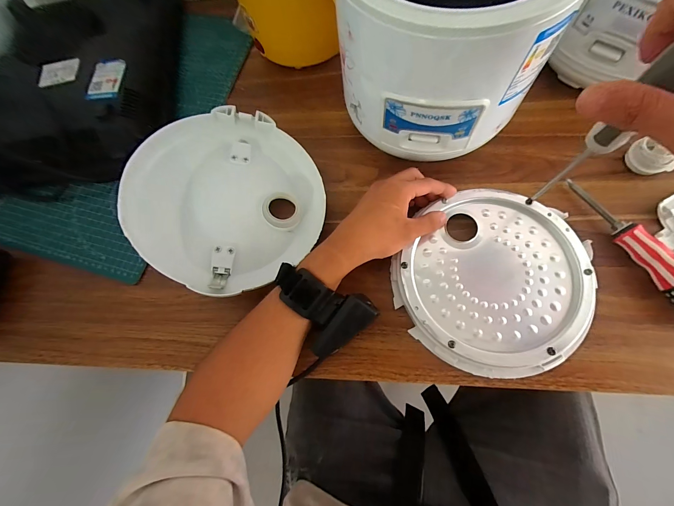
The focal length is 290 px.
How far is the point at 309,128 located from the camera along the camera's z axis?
38.5cm

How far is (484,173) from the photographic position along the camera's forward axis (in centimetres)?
35.5

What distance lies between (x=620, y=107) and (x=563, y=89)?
0.313 metres

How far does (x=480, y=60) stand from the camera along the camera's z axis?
24.0cm

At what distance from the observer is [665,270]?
278 mm

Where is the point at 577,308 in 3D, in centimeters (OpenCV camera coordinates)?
(23.2, 5.3, 28.4)

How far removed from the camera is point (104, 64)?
39.2 centimetres

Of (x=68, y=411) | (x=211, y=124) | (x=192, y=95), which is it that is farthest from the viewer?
(x=68, y=411)

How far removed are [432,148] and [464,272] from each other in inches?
5.34

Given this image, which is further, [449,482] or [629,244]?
[449,482]

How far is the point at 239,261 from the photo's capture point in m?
0.320

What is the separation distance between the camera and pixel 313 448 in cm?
42.4

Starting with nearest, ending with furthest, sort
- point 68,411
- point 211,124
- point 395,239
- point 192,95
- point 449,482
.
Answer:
point 395,239 → point 211,124 → point 449,482 → point 192,95 → point 68,411

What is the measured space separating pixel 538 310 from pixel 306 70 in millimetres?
441

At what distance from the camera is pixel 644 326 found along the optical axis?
0.933 ft

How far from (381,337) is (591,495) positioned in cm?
34.7

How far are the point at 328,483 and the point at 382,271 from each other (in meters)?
0.313

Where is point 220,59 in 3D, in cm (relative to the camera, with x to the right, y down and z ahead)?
(-18.0, -29.9, 45.3)

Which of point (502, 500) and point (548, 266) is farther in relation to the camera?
point (502, 500)

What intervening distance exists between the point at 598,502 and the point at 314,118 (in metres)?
0.600

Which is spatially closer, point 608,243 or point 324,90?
point 608,243

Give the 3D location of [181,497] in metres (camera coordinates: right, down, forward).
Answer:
(-0.113, 0.178, 0.214)

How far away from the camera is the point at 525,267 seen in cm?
30.5
